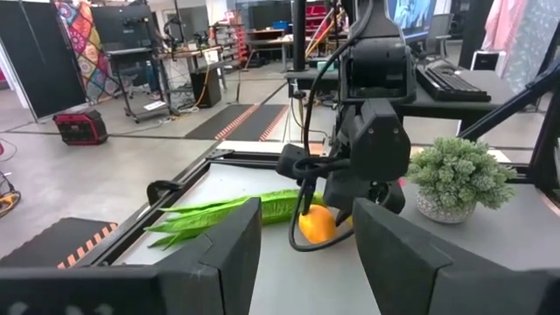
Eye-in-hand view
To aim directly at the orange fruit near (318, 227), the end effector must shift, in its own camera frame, down.
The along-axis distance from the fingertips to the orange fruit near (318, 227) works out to 27.1cm.
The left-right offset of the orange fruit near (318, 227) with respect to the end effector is 4.2cm right.
